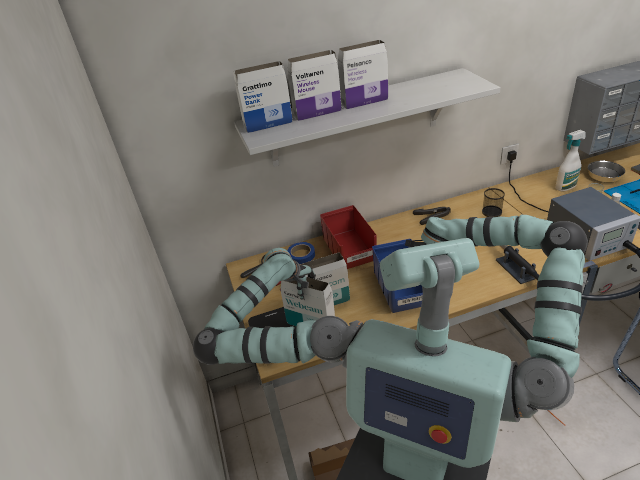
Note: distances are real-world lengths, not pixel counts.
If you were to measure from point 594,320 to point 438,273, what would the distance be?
2021 mm

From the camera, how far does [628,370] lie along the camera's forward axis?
7.532 ft

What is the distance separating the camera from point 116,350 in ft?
2.956

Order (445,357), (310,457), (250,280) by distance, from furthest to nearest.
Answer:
(310,457)
(250,280)
(445,357)

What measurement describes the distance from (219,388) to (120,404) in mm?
1679

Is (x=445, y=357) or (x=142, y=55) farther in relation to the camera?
(x=142, y=55)

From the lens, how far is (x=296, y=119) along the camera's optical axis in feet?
5.493

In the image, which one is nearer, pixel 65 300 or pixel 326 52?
pixel 65 300

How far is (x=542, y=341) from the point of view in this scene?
1.004 m

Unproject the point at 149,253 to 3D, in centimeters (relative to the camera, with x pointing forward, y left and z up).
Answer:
(171.3, 58.9, -4.7)

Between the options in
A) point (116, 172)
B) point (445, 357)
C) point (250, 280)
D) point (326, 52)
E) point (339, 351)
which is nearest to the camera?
point (445, 357)

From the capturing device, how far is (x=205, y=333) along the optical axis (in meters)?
1.213

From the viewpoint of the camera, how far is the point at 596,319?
8.374 ft

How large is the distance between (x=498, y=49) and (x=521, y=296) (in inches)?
37.20

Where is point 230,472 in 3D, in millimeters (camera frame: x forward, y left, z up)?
(2103, 380, -986)

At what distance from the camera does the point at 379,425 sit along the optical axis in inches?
43.60

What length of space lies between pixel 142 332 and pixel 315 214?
101.1 centimetres

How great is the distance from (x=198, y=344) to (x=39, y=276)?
60.9 centimetres

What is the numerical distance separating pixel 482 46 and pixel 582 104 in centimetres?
57.9

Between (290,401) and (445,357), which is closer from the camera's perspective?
(445,357)

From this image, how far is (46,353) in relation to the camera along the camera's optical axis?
58.3 centimetres

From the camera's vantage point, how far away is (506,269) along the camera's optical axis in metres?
1.817

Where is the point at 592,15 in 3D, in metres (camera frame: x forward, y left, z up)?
(1.962, -1.078, 0.889)
